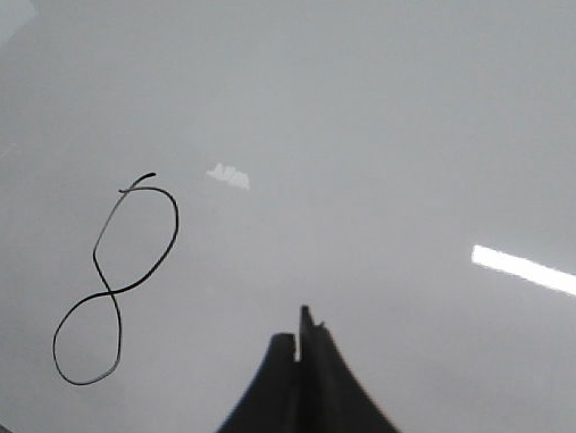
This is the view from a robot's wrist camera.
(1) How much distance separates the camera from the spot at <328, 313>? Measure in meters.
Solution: 0.397 meters
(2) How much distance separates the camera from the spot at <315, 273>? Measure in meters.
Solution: 0.405 meters
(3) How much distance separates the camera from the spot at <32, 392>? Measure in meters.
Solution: 0.487 meters
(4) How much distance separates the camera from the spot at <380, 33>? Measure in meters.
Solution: 0.412 meters
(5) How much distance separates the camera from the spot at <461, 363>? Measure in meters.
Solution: 0.358 meters
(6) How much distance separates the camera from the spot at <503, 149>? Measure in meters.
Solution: 0.368 meters
